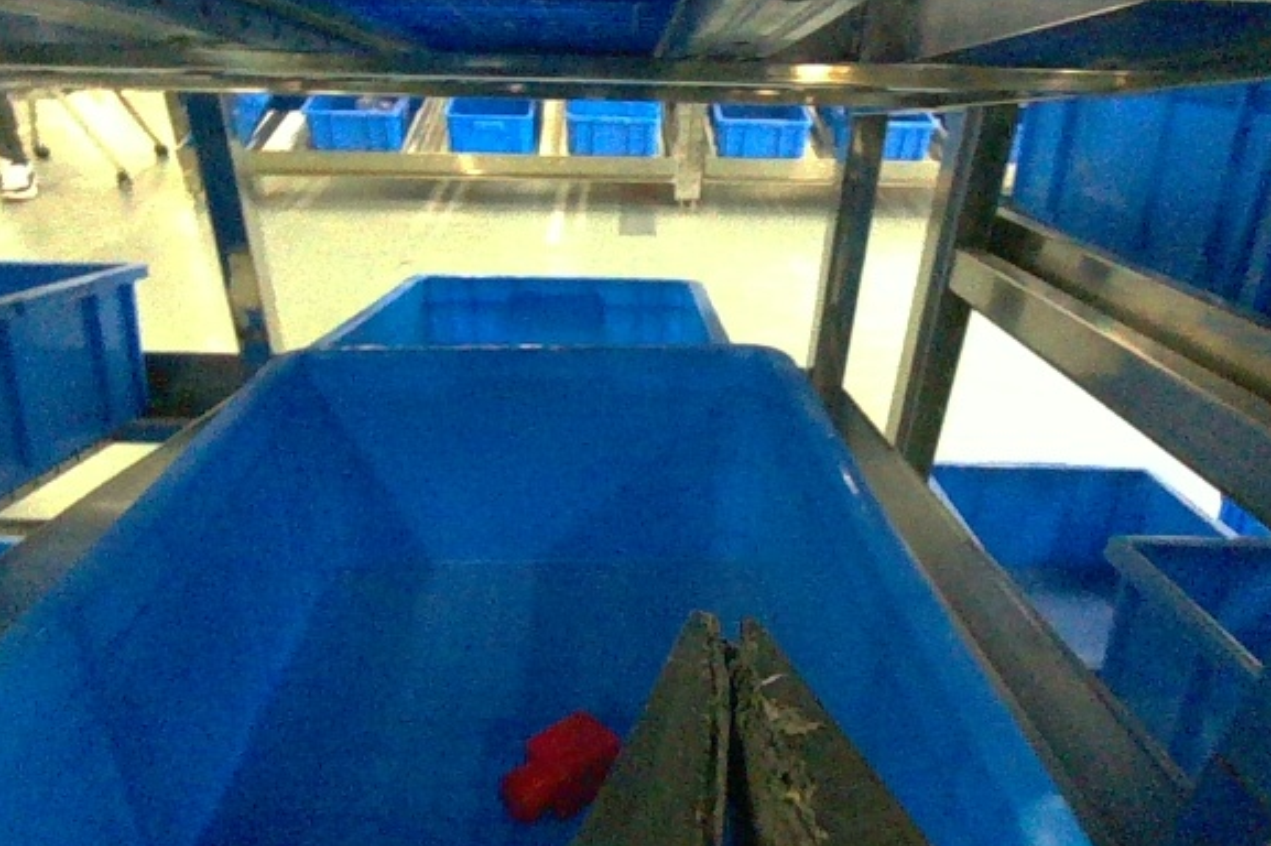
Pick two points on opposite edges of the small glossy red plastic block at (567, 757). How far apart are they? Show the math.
Physical size ≈ 5.9 cm
Opposite edges: (525, 823), (594, 717)
Size in pixels = sqrt((594 - 525)^2 + (823 - 717)^2) = 126 px
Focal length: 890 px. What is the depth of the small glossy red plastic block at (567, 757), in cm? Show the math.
Depth = focal length * physical size / size in pixels = 890 * 5.9 / 126 = 41.7 cm
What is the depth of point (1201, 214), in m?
0.637
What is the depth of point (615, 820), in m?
0.069
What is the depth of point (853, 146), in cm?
88.8
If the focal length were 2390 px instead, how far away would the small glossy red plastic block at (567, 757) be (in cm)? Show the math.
Depth = focal length * physical size / size in pixels = 2390 * 5.9 / 126 = 111.9 cm
